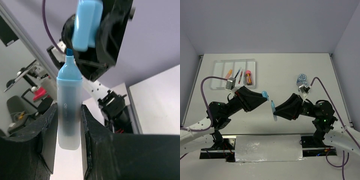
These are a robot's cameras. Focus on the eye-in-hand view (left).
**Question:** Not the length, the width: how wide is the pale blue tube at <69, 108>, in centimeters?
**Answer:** 2.3 centimeters

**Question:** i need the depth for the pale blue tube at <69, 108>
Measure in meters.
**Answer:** 0.139 meters

